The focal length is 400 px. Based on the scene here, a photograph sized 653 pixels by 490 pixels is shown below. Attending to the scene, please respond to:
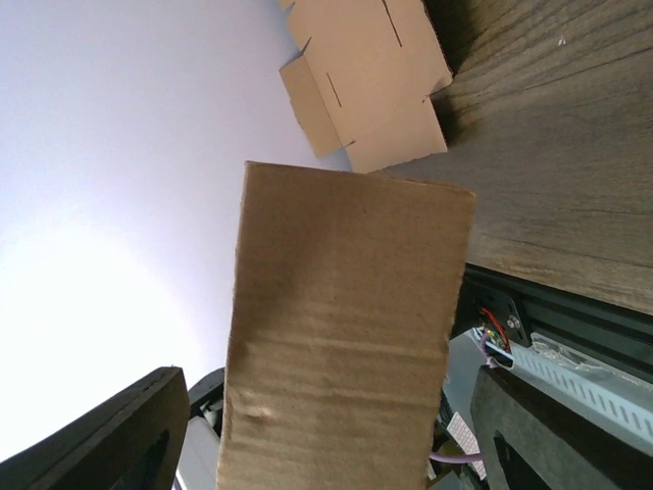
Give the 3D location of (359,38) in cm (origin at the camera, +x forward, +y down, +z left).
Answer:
(50.1, -26.2, -4.5)

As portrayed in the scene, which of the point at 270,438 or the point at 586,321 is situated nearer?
the point at 270,438

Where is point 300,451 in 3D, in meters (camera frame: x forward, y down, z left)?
(0.095, 0.049, 0.006)

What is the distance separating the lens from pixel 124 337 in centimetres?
73.0

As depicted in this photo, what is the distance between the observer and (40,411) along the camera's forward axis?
0.710 metres

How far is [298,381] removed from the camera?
0.093 meters

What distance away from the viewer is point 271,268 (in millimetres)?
90

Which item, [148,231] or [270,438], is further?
[148,231]

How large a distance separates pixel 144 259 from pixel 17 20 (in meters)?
0.432

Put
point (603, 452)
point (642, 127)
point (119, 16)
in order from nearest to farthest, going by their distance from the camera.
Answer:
point (603, 452) → point (642, 127) → point (119, 16)

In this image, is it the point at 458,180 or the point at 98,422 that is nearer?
the point at 98,422

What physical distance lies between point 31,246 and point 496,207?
734 mm

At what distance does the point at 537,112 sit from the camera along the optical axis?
0.969ft

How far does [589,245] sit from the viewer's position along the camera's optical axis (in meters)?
0.307

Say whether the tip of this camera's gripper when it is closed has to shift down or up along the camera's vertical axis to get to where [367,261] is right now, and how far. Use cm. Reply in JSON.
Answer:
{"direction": "up", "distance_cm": 3.1}

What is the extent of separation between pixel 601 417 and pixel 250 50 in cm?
74.5

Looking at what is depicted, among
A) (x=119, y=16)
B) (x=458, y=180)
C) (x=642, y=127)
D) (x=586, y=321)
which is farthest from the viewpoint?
(x=119, y=16)

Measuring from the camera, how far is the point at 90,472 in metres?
0.061

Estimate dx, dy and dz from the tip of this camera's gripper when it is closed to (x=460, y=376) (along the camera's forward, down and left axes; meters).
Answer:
(0.636, 0.208, -0.250)

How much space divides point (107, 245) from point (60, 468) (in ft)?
2.429

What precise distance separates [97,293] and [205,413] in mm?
358

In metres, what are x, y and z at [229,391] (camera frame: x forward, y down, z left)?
(0.094, 0.035, 0.023)

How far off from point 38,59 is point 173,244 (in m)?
0.371

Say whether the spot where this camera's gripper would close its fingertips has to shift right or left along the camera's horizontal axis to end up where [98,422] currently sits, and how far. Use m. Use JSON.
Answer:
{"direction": "left", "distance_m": 0.039}

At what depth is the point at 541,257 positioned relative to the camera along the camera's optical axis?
1.202 ft

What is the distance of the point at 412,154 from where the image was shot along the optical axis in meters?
0.502

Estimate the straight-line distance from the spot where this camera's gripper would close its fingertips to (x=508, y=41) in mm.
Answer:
300
